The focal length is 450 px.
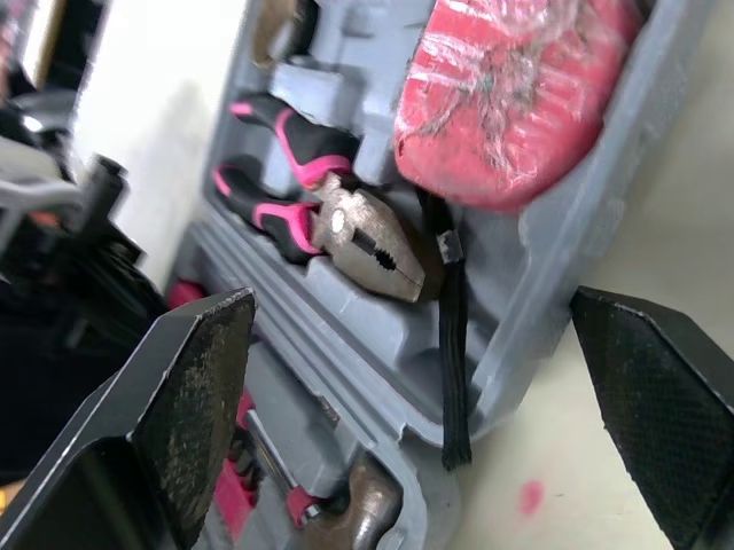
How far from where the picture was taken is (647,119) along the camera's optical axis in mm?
81

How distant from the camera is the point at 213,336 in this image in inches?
3.00

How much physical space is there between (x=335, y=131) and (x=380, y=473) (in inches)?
4.33

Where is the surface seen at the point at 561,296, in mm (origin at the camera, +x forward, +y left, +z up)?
(91, -40, -4)

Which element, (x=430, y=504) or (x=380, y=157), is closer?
(x=430, y=504)

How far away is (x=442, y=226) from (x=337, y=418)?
0.070 meters

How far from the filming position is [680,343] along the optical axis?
6.6 cm

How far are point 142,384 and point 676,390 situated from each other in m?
0.076

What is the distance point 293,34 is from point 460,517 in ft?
0.592

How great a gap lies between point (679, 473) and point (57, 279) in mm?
253

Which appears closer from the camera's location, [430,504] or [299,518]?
[430,504]

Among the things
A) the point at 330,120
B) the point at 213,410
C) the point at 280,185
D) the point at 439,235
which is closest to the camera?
the point at 213,410

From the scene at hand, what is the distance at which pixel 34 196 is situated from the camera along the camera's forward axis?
0.691ft

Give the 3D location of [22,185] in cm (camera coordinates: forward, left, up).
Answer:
(21.2, 16.8, 4.6)

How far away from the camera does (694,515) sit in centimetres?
6.2

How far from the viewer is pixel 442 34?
0.106 metres

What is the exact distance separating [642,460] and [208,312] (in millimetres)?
78

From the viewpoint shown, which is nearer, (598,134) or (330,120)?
(598,134)

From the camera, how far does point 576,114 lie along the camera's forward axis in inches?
3.25

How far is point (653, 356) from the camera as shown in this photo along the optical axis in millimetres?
69

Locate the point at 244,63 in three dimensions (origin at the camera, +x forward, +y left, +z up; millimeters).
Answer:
(197, 55, 96)

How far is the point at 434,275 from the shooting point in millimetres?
119

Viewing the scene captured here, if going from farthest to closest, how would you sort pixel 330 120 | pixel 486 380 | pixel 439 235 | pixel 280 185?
pixel 280 185
pixel 330 120
pixel 439 235
pixel 486 380
